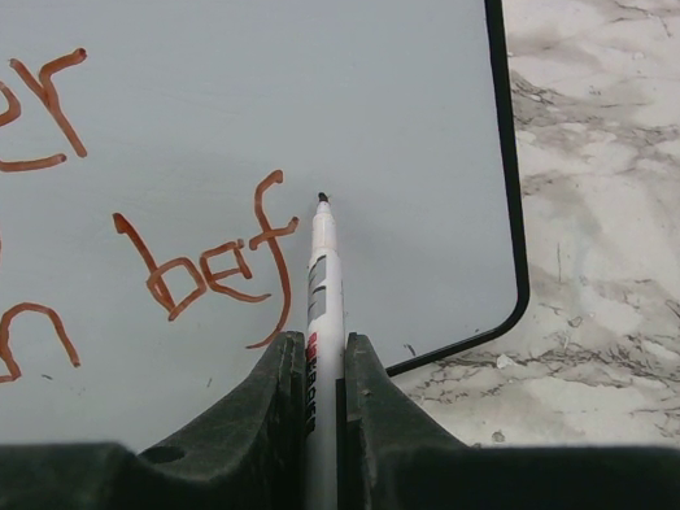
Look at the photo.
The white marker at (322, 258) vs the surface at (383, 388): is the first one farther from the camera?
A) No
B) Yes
B
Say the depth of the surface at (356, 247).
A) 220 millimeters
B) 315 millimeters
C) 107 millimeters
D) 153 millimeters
A
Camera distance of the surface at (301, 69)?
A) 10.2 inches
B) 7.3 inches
B
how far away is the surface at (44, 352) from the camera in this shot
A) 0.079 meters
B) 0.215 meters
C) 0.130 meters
B
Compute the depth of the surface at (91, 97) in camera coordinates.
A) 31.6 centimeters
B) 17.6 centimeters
B
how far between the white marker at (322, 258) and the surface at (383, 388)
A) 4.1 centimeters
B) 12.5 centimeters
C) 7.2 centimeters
C
